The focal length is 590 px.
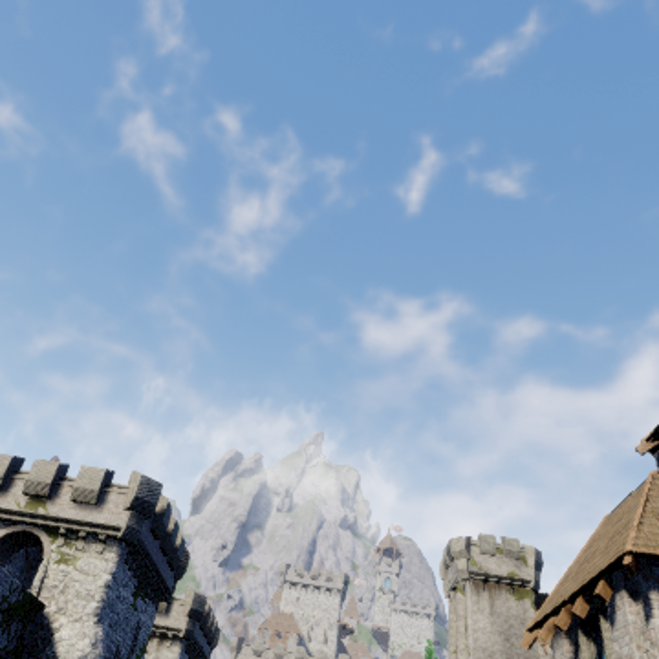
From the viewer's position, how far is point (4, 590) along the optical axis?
70.7ft

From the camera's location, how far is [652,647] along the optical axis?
1252 cm

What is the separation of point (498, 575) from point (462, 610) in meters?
4.58

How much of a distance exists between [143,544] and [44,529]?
4869 millimetres

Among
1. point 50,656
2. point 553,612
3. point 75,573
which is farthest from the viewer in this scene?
point 75,573

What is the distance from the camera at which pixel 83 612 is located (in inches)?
988

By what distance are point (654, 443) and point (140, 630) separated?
88.1 feet

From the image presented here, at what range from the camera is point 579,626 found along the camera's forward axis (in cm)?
1579

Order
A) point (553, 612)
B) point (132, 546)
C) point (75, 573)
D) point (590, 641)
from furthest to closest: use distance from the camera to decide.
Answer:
point (132, 546)
point (75, 573)
point (553, 612)
point (590, 641)

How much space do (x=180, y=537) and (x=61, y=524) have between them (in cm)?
876

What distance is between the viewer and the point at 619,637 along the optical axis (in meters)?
13.5

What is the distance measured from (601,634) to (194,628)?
3590cm

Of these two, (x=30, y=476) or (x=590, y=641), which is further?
(x=30, y=476)

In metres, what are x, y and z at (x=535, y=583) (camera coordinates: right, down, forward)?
(18.24, 23.17, 53.62)

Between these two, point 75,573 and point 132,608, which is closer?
point 75,573

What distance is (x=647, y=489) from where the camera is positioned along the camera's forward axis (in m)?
15.7

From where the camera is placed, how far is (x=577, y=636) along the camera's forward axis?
16.0 m

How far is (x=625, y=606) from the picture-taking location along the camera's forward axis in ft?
44.1

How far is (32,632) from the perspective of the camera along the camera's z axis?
24.0m

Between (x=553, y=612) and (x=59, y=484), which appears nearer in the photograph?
(x=553, y=612)

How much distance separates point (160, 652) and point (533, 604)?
32657 millimetres

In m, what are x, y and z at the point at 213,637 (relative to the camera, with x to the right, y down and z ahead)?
(-10.32, 27.05, 49.04)

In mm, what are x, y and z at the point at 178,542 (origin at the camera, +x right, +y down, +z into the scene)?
(-9269, 13038, 34138)
